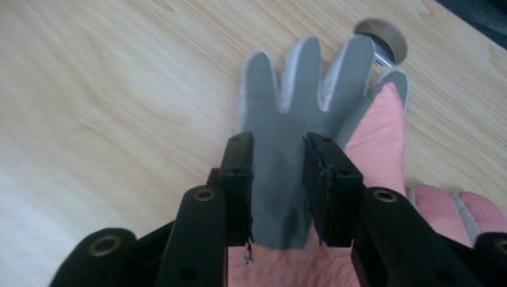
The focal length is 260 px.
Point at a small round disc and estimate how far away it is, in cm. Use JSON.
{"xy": [383, 35], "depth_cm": 22.6}
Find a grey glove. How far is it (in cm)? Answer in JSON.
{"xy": [299, 90], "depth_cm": 16.5}
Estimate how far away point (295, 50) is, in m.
0.18
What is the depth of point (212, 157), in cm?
16.9
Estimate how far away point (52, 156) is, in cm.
15.5
